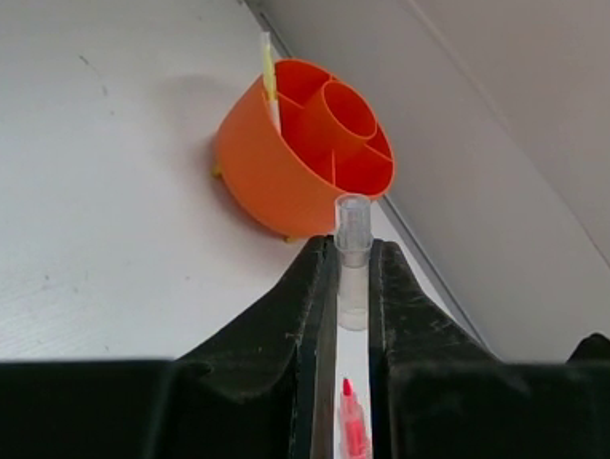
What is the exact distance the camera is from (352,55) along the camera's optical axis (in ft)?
2.565

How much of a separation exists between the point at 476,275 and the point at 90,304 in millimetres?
466

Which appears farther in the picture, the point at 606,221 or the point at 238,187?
the point at 606,221

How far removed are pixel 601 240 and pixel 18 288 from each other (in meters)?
0.556

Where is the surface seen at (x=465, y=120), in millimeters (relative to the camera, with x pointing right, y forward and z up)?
(190, 715, 128)

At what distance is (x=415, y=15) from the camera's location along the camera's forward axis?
0.727m

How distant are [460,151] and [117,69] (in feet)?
1.277

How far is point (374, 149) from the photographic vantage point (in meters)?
0.584

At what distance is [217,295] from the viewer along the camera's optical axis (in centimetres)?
49.7

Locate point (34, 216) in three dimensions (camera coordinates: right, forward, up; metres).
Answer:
(-0.177, 0.436, 0.009)

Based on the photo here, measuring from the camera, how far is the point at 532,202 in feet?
2.260

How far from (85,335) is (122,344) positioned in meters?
0.024

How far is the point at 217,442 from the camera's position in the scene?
0.050 metres

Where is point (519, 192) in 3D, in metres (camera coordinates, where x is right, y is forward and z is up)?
(0.247, 0.695, 0.042)

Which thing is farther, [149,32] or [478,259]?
[478,259]

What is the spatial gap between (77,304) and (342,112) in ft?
0.888

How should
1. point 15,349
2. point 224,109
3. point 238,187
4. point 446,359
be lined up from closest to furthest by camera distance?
point 446,359
point 15,349
point 238,187
point 224,109

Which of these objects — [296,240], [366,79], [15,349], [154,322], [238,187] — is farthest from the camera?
[366,79]

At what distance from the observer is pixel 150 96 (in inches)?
22.19

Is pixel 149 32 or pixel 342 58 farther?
pixel 342 58

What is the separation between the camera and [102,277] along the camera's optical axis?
444 millimetres

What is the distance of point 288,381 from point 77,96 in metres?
0.492

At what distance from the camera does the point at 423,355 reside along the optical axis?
80mm
